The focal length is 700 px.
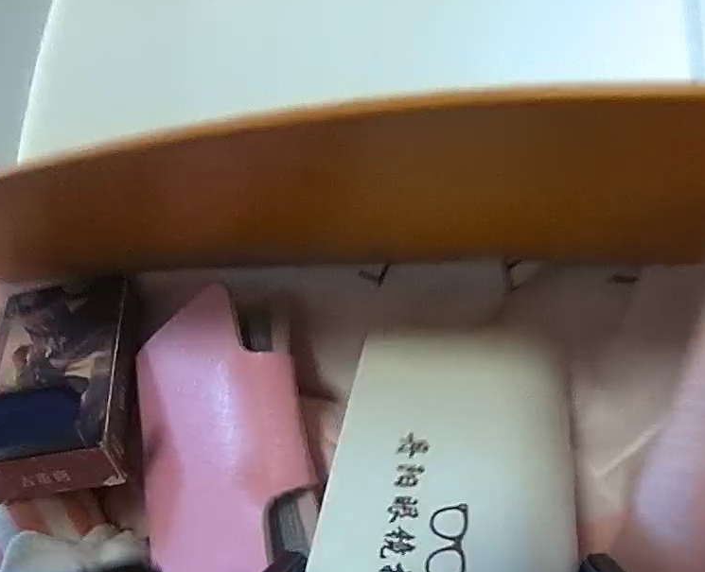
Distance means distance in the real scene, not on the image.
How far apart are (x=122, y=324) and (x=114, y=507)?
0.213ft

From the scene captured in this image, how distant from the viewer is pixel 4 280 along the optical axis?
29.1 cm

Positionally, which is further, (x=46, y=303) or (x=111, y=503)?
(x=46, y=303)

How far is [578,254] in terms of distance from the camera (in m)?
0.20

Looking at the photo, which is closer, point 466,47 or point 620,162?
point 620,162

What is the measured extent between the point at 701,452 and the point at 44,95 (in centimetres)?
31.1

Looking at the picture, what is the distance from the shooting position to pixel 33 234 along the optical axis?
0.20m

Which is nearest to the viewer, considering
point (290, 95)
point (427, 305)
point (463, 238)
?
point (463, 238)

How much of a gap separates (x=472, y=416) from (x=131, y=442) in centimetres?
13.1

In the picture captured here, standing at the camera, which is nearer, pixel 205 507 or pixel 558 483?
pixel 558 483

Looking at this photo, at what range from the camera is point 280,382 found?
0.20 meters

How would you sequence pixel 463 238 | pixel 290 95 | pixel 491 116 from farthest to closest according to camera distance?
pixel 290 95, pixel 463 238, pixel 491 116

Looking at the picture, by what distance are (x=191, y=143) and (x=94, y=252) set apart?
11.9 centimetres

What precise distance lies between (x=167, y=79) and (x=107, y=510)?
0.557 ft

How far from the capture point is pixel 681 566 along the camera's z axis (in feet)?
0.48

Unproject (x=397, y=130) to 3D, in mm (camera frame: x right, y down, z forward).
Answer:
(7, -26, 118)

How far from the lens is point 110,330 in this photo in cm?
24.8

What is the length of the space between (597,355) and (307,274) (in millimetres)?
99

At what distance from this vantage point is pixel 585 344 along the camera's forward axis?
0.677 ft

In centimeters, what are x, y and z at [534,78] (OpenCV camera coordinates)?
(5.7, -6.9, 21.9)

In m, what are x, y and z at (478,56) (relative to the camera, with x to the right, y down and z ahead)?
(0.040, -0.078, 0.228)

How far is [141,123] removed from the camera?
281mm

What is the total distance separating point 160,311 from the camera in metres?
0.26
